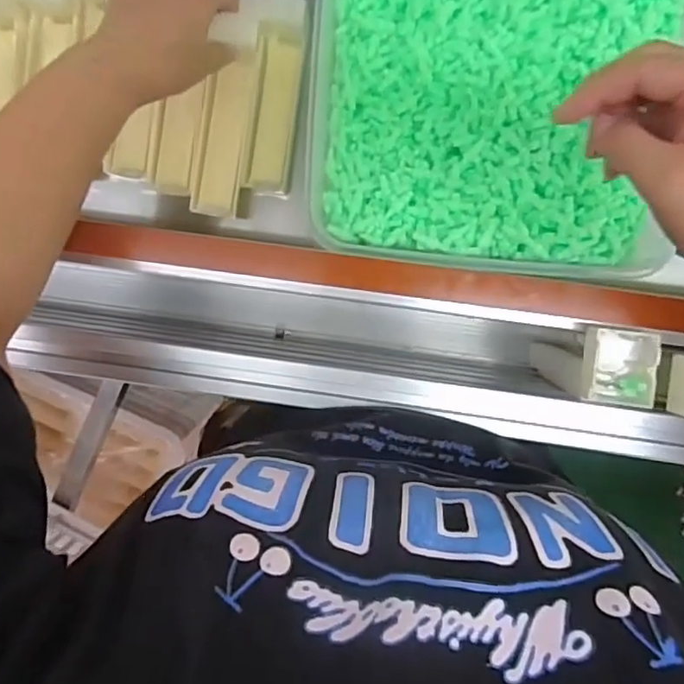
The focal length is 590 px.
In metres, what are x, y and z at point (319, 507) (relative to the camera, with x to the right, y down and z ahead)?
(-0.010, 0.070, 0.254)

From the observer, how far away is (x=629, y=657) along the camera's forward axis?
0.22 metres

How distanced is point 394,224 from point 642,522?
1.20 m

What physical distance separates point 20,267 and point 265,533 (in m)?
0.18

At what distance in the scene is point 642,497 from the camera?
133.1cm

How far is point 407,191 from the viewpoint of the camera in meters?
0.42

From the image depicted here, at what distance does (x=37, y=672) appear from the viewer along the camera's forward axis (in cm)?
17.5

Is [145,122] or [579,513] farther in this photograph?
[145,122]

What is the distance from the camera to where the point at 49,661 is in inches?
7.08

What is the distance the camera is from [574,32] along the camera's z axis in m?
0.39

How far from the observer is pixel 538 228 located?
405 millimetres

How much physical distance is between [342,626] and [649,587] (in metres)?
0.12

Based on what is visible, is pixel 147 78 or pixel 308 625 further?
pixel 147 78

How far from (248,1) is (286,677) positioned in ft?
1.41

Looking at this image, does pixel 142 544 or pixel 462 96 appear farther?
pixel 462 96

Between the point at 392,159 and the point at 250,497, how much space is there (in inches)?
11.10

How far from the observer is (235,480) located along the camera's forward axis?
26.2 centimetres

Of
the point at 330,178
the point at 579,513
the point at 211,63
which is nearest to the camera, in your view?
the point at 579,513

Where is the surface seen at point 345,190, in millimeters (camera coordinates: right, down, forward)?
(2, -112, 425)

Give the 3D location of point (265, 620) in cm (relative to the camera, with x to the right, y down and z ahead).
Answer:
(-2.8, 9.9, 21.3)

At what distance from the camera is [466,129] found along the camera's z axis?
0.43 meters

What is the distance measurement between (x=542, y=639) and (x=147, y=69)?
35.1cm

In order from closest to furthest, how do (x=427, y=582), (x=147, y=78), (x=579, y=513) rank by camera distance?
(x=427, y=582), (x=579, y=513), (x=147, y=78)
